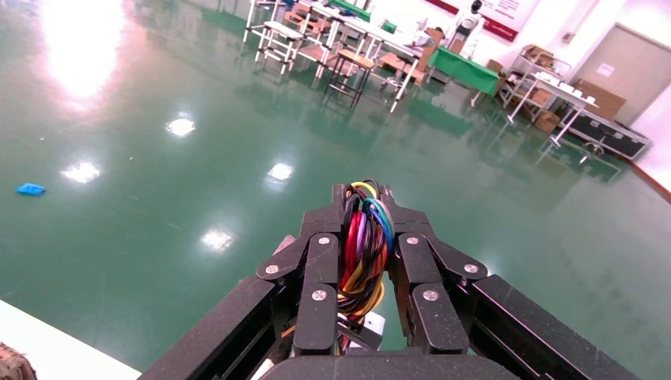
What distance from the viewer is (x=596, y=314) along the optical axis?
7.793 feet

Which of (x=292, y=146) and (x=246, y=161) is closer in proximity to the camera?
(x=246, y=161)

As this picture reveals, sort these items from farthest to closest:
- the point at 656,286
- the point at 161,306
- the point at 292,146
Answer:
the point at 656,286
the point at 292,146
the point at 161,306

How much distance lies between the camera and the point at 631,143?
6168mm

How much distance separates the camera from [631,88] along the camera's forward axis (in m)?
6.24

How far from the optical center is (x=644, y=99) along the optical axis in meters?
6.24

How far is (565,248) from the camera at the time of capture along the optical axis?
3.04m

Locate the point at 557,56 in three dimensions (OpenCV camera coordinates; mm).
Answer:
(4159, -2601, 6479)

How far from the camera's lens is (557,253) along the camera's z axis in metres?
2.90

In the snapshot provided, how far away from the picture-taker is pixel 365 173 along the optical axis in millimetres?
2690

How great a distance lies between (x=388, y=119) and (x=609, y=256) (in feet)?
8.41

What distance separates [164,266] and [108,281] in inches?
7.73

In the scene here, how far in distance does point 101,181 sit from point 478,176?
128.01 inches

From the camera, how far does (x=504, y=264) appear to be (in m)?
2.43

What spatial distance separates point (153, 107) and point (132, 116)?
199 millimetres

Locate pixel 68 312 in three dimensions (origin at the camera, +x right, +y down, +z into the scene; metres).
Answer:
(-0.883, 0.388, 1.119)

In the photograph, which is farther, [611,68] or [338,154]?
[611,68]

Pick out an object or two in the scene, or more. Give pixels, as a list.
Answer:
- wires (362, 245)
